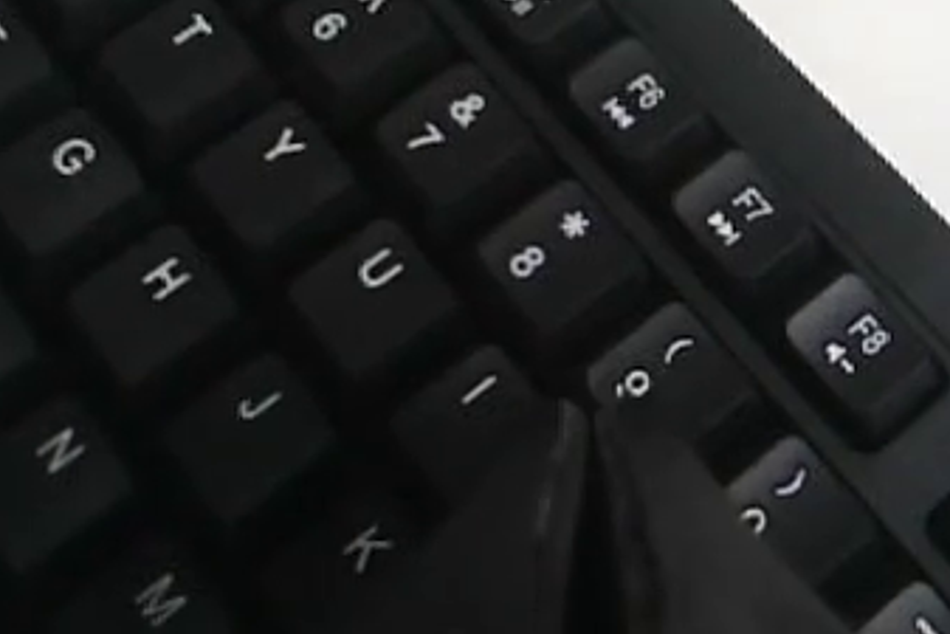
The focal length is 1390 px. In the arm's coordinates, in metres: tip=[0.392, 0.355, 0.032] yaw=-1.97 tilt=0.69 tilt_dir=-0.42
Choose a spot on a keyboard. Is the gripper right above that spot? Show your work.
Keyboard: pixel (193, 142)
Going straight down, the gripper lands at: (573, 588)
Error right in the image ≈ -0.046 m
Error up in the image ≈ 0.049 m
Image right, in the arm's axes = (cos(yaw), sin(yaw)) = (cos(-1.97), sin(-1.97)) = (-0.389, -0.921)
Image up, in the arm's axes = (-sin(yaw), cos(yaw)) = (0.921, -0.389)
Move = error right · image right + error up · image up = -0.046 · (-0.389, -0.921) + 0.049 · (0.921, -0.389) = (0.063, 0.023) m
New position = tip + move = (0.392, 0.355) + (0.063, 0.023) = (0.455, 0.378) m
Length of the move = √(0.063² + 0.023²) = 0.067 m
Lined up (within 0.02 m)? 0.067 ≥ 0.02, so no
